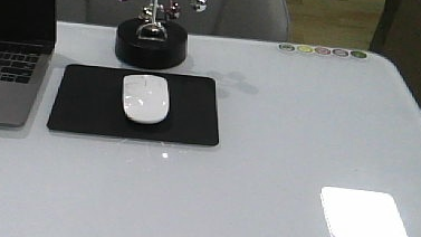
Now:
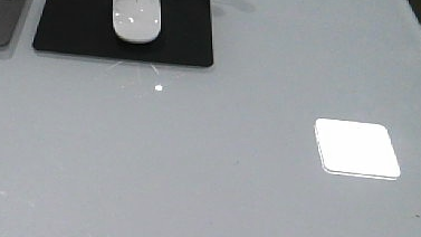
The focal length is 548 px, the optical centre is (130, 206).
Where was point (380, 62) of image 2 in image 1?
[380, 141]
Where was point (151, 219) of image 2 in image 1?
out of view
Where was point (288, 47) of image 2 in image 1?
[291, 127]
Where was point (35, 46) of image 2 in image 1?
[49, 126]
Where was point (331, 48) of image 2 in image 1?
[332, 128]
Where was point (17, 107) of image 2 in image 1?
[31, 184]
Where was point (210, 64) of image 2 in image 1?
[216, 143]
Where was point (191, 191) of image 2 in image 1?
out of view
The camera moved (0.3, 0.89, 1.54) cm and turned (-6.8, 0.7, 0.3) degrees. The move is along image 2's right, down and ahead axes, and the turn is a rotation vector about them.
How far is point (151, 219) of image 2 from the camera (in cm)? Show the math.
In image 1: out of view, so can't triangulate
Estimated depth ≈ 47.4 cm
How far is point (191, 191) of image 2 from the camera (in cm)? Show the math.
In image 1: out of view, so can't triangulate
Estimated depth ≈ 49.9 cm
